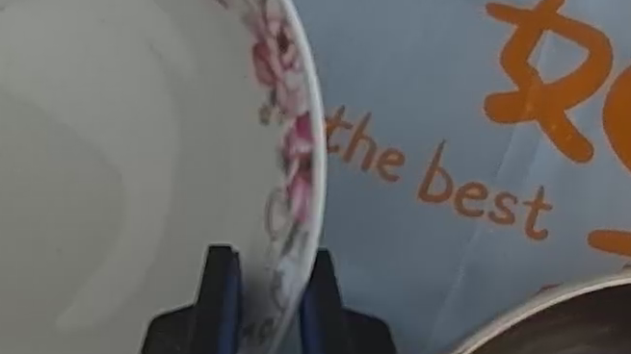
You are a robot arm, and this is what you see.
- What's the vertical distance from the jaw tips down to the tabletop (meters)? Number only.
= 0.032
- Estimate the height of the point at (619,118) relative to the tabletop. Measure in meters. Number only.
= 0.000
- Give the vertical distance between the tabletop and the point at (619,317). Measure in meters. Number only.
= 0.051
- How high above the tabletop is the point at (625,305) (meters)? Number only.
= 0.053
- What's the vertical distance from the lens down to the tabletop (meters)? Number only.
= 0.165
